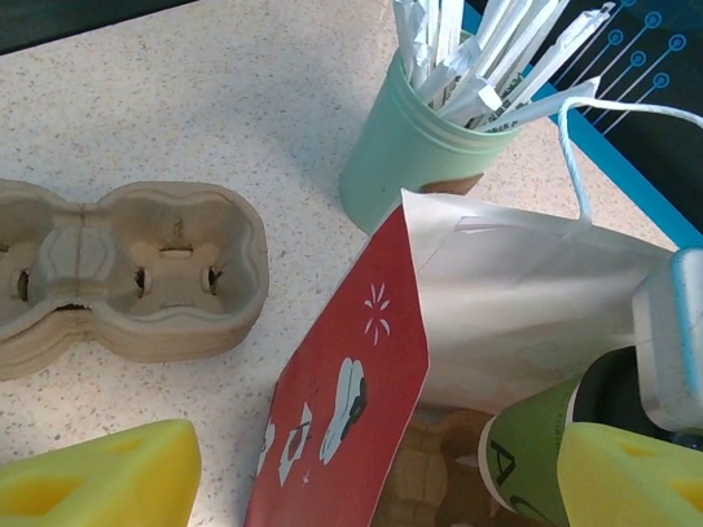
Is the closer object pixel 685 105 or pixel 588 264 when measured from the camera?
pixel 588 264

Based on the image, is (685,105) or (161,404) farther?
(685,105)

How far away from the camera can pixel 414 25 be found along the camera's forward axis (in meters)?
0.294

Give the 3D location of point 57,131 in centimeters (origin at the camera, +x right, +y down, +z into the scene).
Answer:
(-24.1, -10.8, 41.9)

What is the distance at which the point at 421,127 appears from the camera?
343 millimetres

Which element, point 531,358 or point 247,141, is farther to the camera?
point 247,141

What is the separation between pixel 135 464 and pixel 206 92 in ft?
1.517

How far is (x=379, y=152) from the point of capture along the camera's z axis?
390mm

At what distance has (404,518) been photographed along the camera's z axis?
324mm

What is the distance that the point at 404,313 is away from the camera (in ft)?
0.467

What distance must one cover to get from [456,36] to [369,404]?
30.1 cm

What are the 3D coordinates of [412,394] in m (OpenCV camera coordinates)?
(0.015, 0.033, 0.128)

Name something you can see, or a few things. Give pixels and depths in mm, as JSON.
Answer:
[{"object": "carrier", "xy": [456, 483], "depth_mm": 346}]

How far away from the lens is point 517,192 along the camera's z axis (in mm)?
541

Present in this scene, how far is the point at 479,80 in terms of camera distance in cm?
28.3

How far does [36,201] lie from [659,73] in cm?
62.4

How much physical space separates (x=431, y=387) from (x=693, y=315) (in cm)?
23.4

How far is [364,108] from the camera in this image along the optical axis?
532 millimetres
